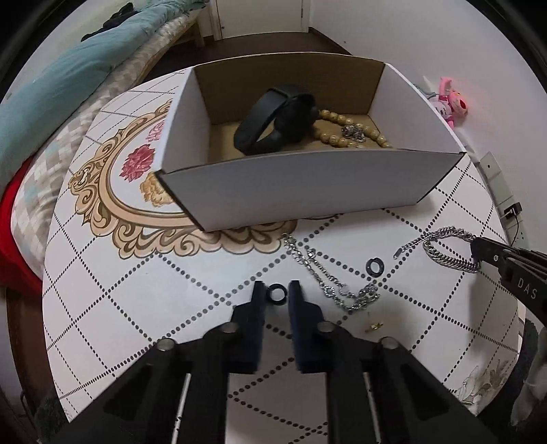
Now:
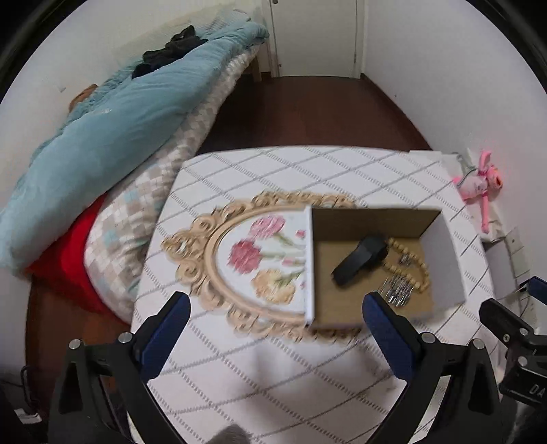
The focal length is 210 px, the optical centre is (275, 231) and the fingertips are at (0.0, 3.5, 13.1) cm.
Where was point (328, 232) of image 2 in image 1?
[229, 105]
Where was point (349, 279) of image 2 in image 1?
[256, 137]
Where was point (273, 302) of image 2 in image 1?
[162, 203]
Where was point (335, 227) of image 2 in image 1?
[236, 92]
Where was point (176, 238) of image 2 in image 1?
[81, 171]
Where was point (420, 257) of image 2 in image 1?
[374, 129]
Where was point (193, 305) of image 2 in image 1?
[85, 234]
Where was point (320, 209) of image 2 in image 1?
[206, 67]
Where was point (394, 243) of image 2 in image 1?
[330, 114]
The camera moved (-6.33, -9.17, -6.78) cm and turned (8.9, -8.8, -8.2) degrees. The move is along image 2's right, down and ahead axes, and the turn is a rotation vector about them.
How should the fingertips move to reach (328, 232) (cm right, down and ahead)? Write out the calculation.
Same point in image 1: (229, 105)
Lens distortion: too large to triangulate
Depth by eye ≈ 25.0 cm
Right of the camera = (x - centre x) * depth / focal length = (328 - 275) * 25.0 / 210 = 6.3 cm
Down from the camera = (y - centre y) * depth / focal length = (232 - 231) * 25.0 / 210 = 0.1 cm
From the fingertips = (right, down, depth) - fingertips = (6.3, 0.1, 25.0) - (0.0, 3.5, 13.1) = (6.3, -3.4, 11.9) cm
Would the fingertips close on that exact spot? no
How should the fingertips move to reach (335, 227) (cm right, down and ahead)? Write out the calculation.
Same point in image 1: (236, 92)
Lens distortion: too large to triangulate
Depth by eye ≈ 24.0 cm
Right of the camera ≈ 7.1 cm
Down from the camera ≈ -0.5 cm
From the fingertips = (right, down, depth) - fingertips = (7.1, -0.5, 24.0) - (0.0, 3.5, 13.1) = (7.1, -4.0, 10.9) cm
Would the fingertips close on that exact spot? no
